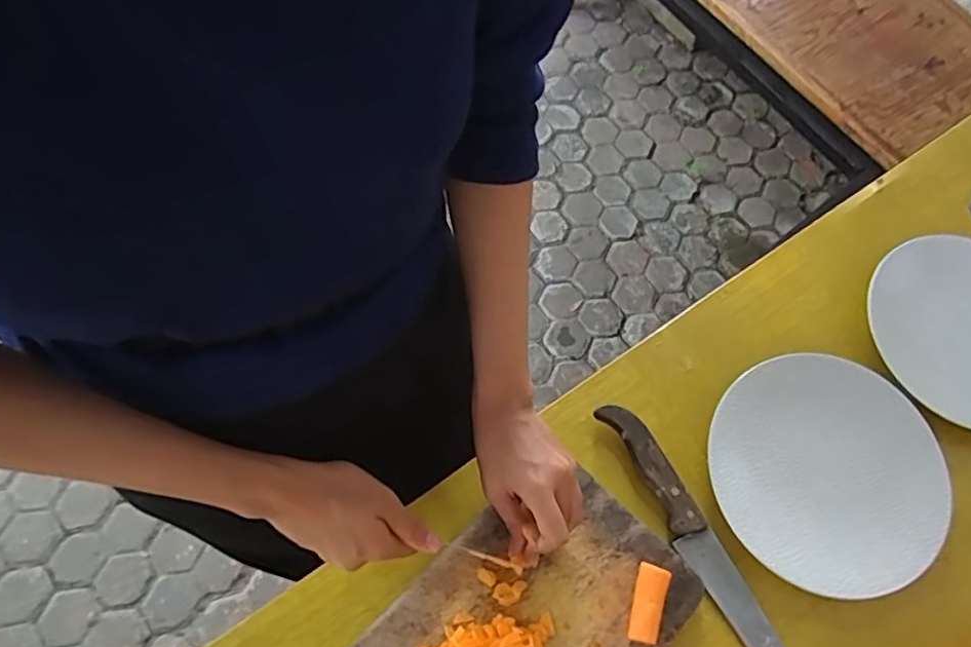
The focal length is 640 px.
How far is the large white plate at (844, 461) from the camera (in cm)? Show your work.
Endpoints: (826, 354), (828, 598)
Actual size ≈ 20.5 cm
Size in the image = √((828 − 826)² + (598 − 354)²) = 244 px
Distance from the camera = focal length × actual size / size in the image = 640 × 20.5 / 244 = 53.8 cm
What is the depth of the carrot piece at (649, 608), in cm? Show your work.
Endpoints: (656, 565), (639, 643)
Actual size ≈ 6.0 cm
Size in the image = √((656 − 639)² + (643 − 565)²) = 80 px
Distance from the camera = focal length × actual size / size in the image = 640 × 6.0 / 80 = 48.0 cm
